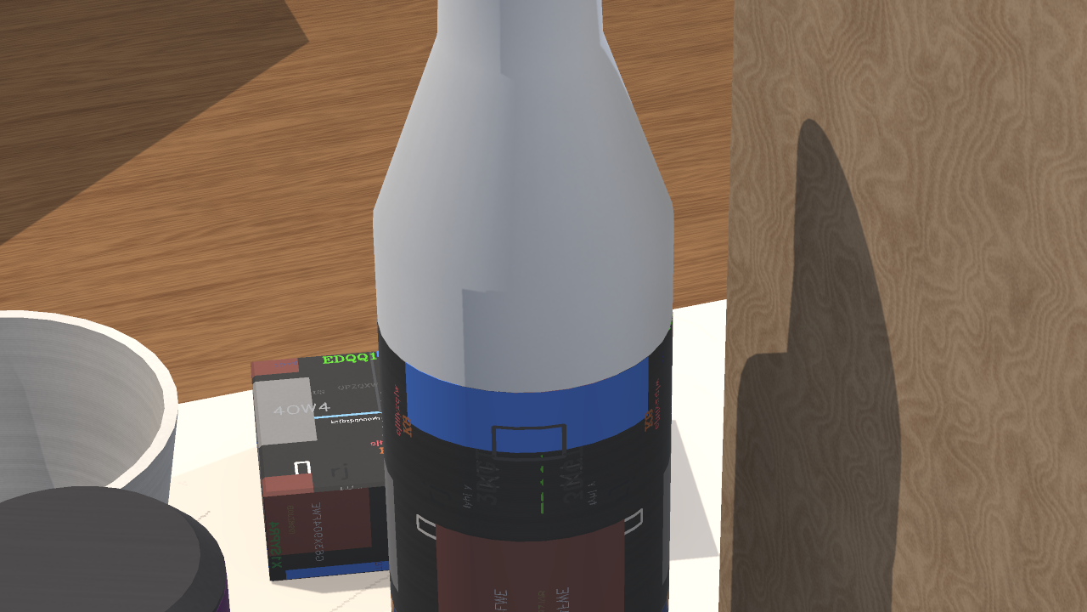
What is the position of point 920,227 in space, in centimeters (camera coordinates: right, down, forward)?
(6.9, -1.4, 51.8)

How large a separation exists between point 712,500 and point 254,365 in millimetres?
122

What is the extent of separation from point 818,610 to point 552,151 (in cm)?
12.4

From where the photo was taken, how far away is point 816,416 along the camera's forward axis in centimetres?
57.6

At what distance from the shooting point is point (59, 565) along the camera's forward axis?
1.562 feet

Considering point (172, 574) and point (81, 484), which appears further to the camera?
point (81, 484)

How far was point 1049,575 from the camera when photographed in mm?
504

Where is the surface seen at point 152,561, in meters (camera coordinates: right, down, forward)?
(-0.065, 0.043, 0.477)

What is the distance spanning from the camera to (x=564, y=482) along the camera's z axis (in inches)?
22.28

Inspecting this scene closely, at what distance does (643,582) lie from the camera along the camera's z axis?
1.944 feet

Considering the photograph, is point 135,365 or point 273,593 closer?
point 135,365

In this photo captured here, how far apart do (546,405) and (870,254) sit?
0.07m

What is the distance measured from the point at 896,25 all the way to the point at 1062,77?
5.3cm

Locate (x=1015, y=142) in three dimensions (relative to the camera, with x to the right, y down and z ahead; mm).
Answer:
(80, -28, 481)

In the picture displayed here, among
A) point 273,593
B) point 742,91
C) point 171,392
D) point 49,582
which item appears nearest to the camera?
point 49,582

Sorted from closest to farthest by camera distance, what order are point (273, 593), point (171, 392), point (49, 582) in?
1. point (49, 582)
2. point (171, 392)
3. point (273, 593)

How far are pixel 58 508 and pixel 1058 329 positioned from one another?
0.17 meters

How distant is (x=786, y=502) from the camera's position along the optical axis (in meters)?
0.60

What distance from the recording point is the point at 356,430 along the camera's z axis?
0.70m

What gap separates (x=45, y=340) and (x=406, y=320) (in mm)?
126

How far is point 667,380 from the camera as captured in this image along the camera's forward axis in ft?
1.89

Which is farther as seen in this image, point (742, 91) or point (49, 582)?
point (742, 91)

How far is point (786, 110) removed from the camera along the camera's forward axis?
21.93 inches
